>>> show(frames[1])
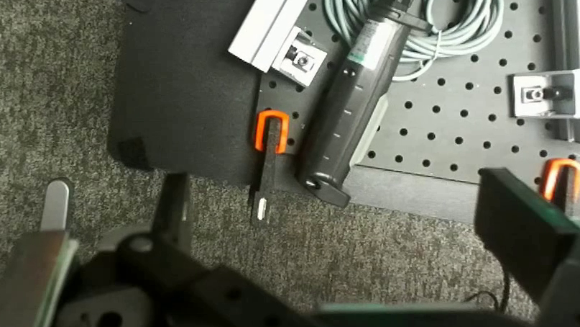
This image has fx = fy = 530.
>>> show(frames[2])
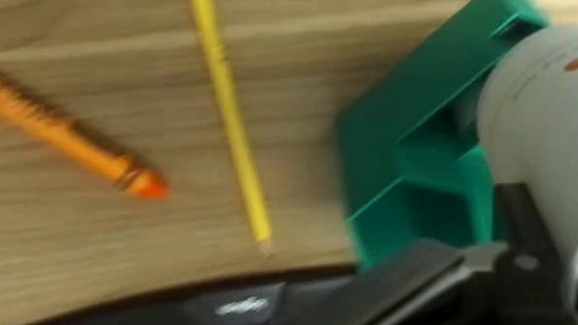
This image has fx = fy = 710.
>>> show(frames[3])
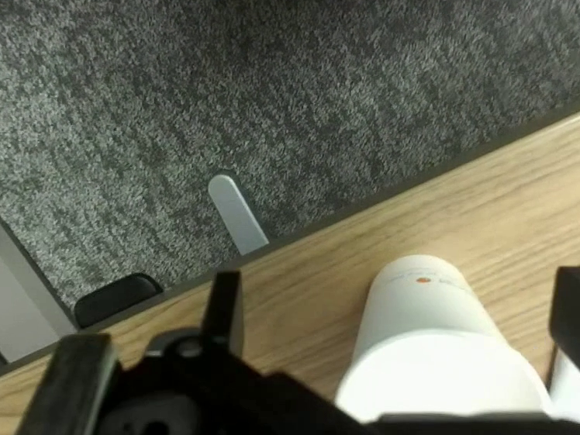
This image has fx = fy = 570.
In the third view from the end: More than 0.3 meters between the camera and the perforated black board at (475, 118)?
yes
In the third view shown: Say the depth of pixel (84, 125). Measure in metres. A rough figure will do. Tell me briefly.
Roughly 1.16 meters from the viewpoint.
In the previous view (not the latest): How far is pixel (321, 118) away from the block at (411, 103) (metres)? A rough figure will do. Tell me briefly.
Somewhere around 0.06 meters.
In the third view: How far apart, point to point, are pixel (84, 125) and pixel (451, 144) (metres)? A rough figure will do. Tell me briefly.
Around 0.73 meters, point to point.
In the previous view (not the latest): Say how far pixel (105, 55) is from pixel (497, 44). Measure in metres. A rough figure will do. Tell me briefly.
About 0.19 meters.
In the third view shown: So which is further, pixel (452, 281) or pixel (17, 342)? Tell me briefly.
pixel (17, 342)
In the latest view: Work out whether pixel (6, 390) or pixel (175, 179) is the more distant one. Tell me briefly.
Pixel (175, 179), by depth.
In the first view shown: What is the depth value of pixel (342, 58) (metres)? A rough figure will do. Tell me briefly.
That's 0.49 meters.
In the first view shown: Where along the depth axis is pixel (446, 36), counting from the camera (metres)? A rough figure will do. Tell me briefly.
0.48 meters.
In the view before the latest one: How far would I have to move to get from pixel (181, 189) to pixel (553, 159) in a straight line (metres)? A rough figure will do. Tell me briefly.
Somewhere around 0.27 meters.
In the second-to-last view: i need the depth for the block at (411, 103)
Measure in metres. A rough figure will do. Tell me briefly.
Depth: 0.32 meters.
